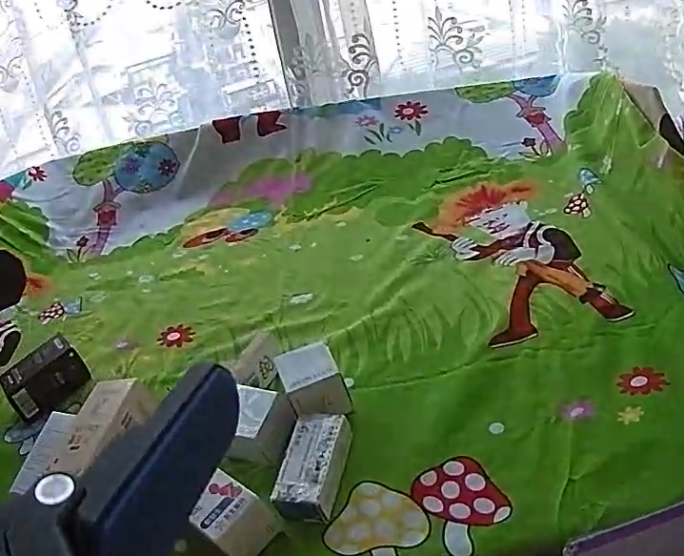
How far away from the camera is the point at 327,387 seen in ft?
1.320

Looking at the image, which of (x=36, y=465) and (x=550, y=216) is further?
(x=550, y=216)

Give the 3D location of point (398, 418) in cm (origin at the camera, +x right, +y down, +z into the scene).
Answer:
(3.7, 9.9, 40.6)

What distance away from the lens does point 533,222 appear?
560mm

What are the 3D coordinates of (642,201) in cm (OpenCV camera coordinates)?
(27.1, -6.6, 48.0)

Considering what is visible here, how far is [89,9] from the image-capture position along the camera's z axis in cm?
76.9

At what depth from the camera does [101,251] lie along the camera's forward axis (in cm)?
72.3

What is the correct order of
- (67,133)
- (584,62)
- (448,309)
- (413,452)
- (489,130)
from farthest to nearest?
(67,133)
(584,62)
(489,130)
(448,309)
(413,452)

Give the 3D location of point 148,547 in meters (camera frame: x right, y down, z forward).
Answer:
(-0.033, 0.043, 0.084)

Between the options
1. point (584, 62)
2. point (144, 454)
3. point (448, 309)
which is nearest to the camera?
point (144, 454)

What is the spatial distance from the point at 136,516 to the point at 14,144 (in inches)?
39.52

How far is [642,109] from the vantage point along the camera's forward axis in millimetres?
488

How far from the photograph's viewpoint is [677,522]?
0.283 metres

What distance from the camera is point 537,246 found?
52.9 centimetres

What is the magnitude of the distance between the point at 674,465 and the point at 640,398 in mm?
61

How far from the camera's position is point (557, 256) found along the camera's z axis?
51.0cm

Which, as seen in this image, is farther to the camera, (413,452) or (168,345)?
(168,345)

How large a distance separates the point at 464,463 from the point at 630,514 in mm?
110

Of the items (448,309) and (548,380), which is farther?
(448,309)

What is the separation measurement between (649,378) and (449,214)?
30.1 centimetres

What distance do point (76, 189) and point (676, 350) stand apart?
0.783 metres

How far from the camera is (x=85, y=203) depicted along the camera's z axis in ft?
2.563

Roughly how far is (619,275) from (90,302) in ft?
1.807
